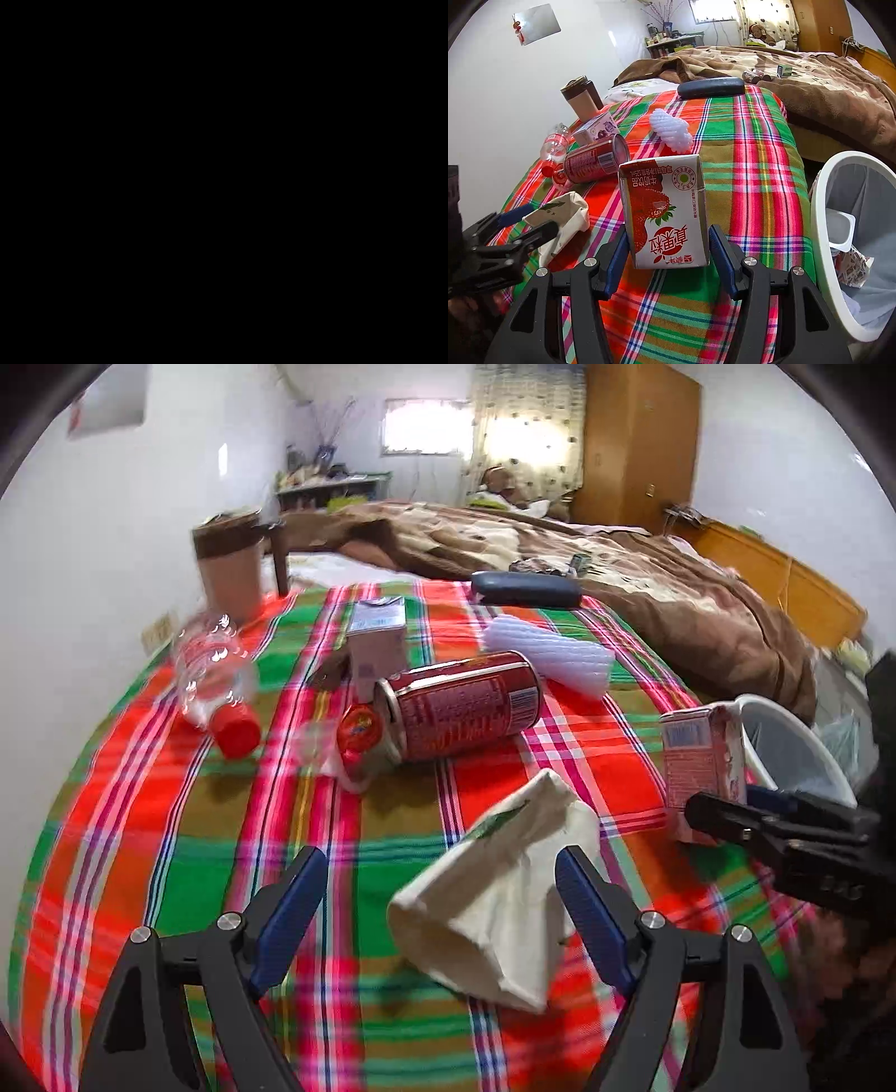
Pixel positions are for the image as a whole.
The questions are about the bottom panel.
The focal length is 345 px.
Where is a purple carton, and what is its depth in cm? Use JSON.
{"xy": [375, 644], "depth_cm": 19.8}
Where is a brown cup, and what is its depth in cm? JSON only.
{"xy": [231, 566], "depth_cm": 27.7}
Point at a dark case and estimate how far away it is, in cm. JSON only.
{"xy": [524, 589], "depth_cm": 37.0}
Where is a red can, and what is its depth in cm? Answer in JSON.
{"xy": [465, 706], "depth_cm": 16.9}
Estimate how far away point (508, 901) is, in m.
0.114
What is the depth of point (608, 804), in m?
0.181
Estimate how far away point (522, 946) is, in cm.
10.7
